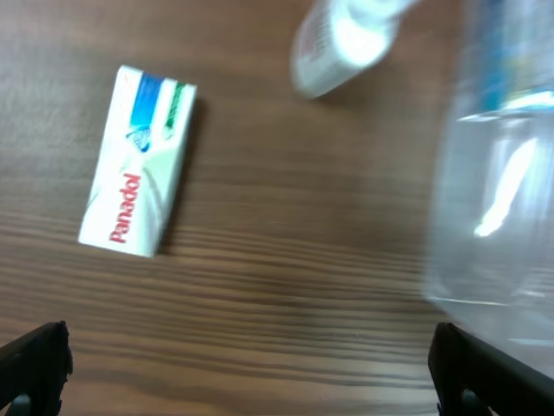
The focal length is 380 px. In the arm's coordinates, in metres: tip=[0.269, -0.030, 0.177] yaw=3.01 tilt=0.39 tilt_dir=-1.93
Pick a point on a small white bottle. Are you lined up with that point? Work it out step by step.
Small white bottle: pixel (347, 30)
Where the gripper would land: (227, 231)
Offset right in the image ≈ 0.057 m
Offset up in the image ≈ 0.117 m
Image right, in the arm's axes = (cos(yaw), sin(yaw)) = (cos(3.01), sin(3.01)) = (-0.991, 0.131)
Image up, in the arm's axes = (-sin(yaw), cos(yaw)) = (-0.131, -0.991)
Move = offset right × image right + offset up × image up = 0.057 × (-0.991, 0.131) + 0.117 × (-0.131, -0.991) = (-0.072, -0.108) m
New position = tip + move = (0.269, -0.030) + (-0.072, -0.108) = (0.197, -0.138) m
Length of the move = √((-0.072)² + (-0.108)²) = 0.130 m
Lined up (within 0.02 m)? 0.130 ≥ 0.02, so no
